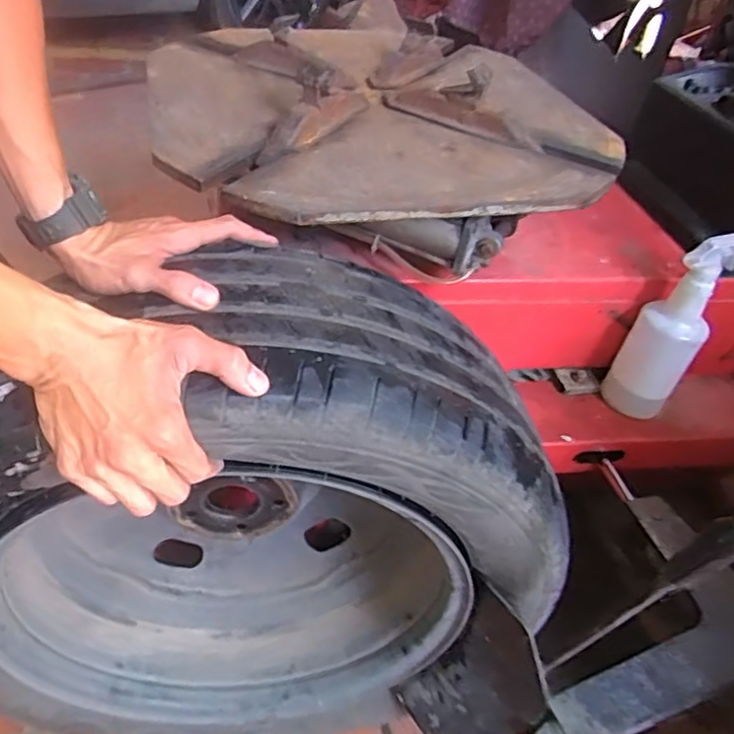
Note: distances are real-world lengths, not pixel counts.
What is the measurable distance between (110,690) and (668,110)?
3.862 ft

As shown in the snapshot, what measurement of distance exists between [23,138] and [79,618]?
0.60 meters

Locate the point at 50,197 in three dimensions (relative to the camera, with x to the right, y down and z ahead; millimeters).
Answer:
(-241, -130, 449)

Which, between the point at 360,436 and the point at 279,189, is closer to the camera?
the point at 360,436

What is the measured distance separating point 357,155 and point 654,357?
21.91 inches

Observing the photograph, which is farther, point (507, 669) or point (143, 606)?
point (143, 606)

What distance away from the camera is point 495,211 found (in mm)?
667

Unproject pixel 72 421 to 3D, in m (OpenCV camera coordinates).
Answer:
(-0.195, 0.034, 0.404)

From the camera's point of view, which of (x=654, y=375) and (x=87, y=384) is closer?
(x=87, y=384)

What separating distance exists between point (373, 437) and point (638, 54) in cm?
165.8

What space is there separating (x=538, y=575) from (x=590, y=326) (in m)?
0.45

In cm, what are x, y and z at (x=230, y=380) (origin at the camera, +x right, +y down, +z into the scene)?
(-9.4, 0.7, 42.6)

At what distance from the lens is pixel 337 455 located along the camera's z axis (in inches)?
18.39

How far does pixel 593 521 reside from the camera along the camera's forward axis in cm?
102.4

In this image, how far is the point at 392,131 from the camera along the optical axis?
766 mm

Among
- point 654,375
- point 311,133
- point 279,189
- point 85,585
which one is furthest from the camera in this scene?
point 654,375

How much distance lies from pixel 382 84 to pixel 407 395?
1.794 feet

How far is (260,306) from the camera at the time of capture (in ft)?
1.62

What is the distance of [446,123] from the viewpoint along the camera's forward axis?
2.543ft

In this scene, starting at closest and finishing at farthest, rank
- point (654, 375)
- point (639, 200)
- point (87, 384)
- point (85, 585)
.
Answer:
point (87, 384) → point (85, 585) → point (654, 375) → point (639, 200)

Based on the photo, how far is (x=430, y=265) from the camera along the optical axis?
802 millimetres

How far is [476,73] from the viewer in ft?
2.55

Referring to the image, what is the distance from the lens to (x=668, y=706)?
751 millimetres
